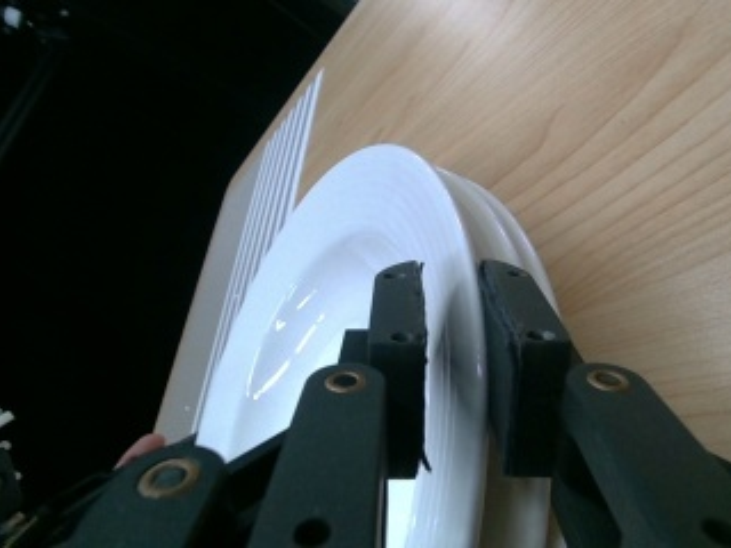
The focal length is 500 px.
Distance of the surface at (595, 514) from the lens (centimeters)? 6.3 centimeters
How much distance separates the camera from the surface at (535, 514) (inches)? 3.3 inches
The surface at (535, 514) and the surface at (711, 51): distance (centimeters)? 14.0 centimeters
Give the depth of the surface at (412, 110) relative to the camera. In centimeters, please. 30.2 centimeters
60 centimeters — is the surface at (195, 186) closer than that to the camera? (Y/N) N
